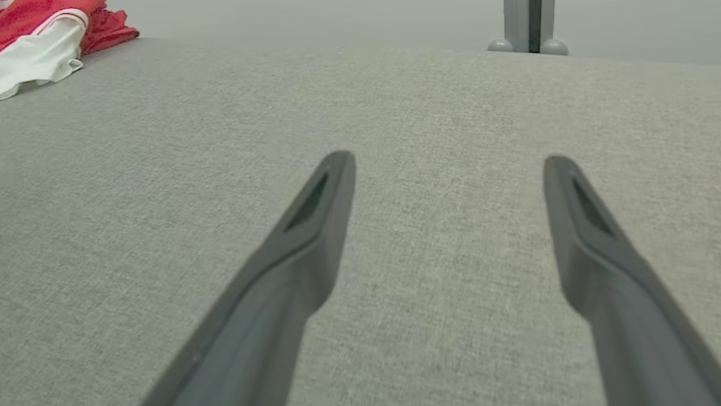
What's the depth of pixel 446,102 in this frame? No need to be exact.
The distance between the lens and pixel 446,102 is 32 cm.

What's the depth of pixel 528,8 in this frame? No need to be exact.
The distance between the lens and pixel 528,8 is 62 cm.

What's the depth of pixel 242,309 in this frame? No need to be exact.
The distance between the lens and pixel 242,309 is 7 cm.

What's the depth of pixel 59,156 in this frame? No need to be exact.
The distance between the lens and pixel 59,156 is 36 cm.

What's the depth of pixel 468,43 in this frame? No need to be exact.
The distance between the lens and pixel 468,43 is 68 cm.

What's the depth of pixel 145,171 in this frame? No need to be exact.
The distance between the lens and pixel 145,171 is 32 cm.

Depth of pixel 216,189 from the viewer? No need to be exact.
The distance between the lens and pixel 216,189 is 29 cm.

